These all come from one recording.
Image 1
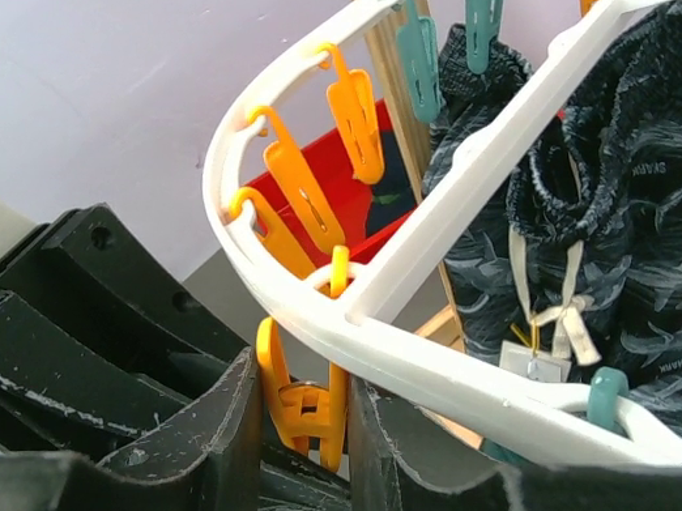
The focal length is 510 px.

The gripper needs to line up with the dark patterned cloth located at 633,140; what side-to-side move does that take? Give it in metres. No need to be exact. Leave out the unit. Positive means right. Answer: 0.20
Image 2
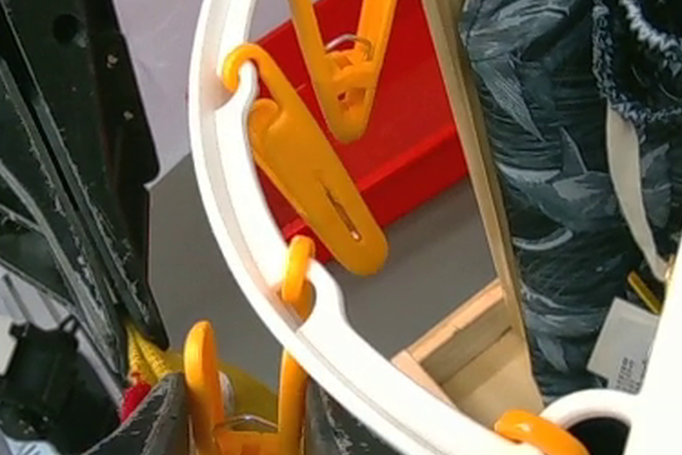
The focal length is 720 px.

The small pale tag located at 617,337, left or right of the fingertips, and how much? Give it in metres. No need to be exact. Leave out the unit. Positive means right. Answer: 0.20
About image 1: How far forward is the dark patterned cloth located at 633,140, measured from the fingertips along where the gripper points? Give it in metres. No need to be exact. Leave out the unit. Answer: 0.19
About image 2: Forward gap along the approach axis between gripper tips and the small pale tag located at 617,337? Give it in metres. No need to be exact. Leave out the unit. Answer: 0.15
